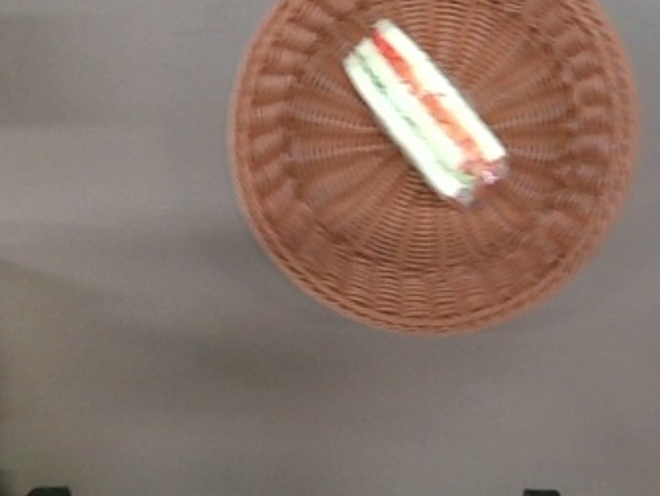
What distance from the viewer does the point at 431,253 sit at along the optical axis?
1.996 ft

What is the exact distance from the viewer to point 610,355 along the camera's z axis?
633mm

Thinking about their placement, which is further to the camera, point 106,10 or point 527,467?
point 527,467

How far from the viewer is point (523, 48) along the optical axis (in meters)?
0.566

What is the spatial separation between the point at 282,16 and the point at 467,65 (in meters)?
0.142

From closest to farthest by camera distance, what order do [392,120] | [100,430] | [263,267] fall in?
[392,120]
[263,267]
[100,430]

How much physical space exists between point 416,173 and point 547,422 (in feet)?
0.820

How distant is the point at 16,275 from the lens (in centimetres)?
65.4

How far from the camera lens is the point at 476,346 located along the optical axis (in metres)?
0.640

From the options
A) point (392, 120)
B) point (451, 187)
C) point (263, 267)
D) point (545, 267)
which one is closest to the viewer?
point (451, 187)

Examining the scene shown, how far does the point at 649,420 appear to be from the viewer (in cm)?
64.5

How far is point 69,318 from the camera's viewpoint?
66.0cm

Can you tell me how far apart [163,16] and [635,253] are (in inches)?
16.56

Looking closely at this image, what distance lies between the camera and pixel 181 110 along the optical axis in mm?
610

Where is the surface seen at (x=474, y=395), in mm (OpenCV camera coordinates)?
(125, 127, 650)

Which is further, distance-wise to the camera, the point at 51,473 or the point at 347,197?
the point at 51,473

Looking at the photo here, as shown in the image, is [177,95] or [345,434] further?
[345,434]

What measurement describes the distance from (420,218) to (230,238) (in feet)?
0.517

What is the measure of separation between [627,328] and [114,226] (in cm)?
43.7

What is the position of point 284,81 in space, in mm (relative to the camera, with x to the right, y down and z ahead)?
(-33, -124, 571)

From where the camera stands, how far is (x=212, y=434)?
67.7 cm

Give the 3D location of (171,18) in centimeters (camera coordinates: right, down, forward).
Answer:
(-12.2, -17.7, 59.3)

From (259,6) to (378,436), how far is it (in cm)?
37.2
